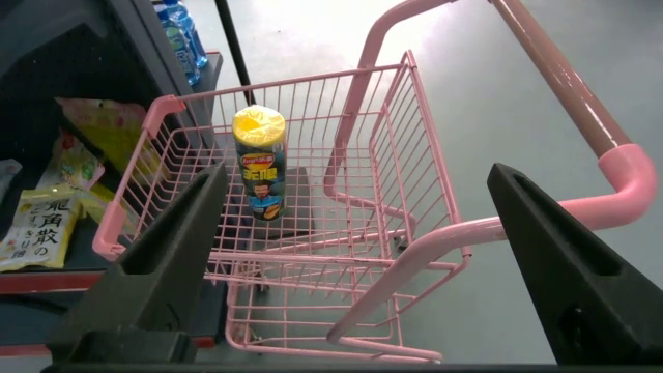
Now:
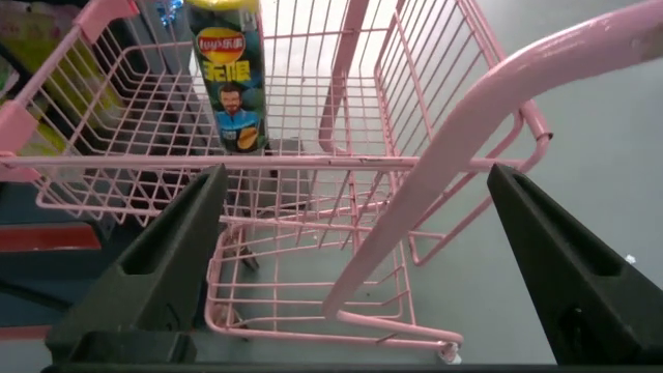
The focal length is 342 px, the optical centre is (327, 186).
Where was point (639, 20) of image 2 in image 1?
[490, 227]
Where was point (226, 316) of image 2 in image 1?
[243, 334]
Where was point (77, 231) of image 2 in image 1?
hidden
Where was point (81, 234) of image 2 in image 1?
hidden
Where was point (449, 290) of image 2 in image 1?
[435, 310]
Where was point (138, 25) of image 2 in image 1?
[183, 113]
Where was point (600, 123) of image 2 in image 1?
[576, 155]
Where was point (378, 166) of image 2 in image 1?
[366, 264]
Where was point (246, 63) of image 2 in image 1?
[274, 169]
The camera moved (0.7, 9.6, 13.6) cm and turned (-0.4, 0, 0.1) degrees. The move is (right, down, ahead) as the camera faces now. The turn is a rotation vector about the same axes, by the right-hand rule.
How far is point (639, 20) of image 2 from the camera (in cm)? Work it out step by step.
Same point in image 1: (490, 227)
Lens distortion: small
Without the rotation = (490, 227) rotated by (0.4, 0, -0.1) degrees = (490, 224)
Parallax in y = 224 - 20 = 204 px
Pixels from centre = 224 - 186 = 38 px
Depth = (focal length * move down - pixels from centre * move ahead) / parallax = (342 * 9.6 - 38 * 13.6) / 204 = (3283.2 - 516.8) / 204 = 2766.4 / 204 = 13.6 cm
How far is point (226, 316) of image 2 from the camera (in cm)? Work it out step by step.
Same point in image 1: (243, 334)
Lens distortion: small
Without the rotation = (243, 334) rotated by (0.4, 0, -0.1) degrees = (244, 331)
Parallax in x = 244 - 226 = 18 px
Pixels from centre = 244 - 327 = -83 px
Depth = (focal length * move right - pixels from centre * move ahead) / parallax = (342 * 0.7 - (-83) * 13.6) / 18 = (239.4 - (-1128.8)) / 18 = 1368.2 / 18 = 76.0 cm
